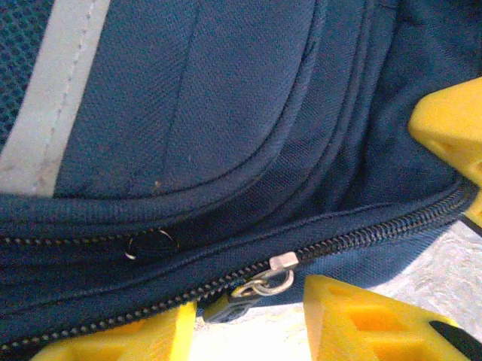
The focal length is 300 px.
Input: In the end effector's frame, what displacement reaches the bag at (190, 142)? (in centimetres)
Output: 1.6 cm to the left / 4.7 cm up / 0.7 cm forward
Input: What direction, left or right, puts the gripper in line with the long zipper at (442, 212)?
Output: right
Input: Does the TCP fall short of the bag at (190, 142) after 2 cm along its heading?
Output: no
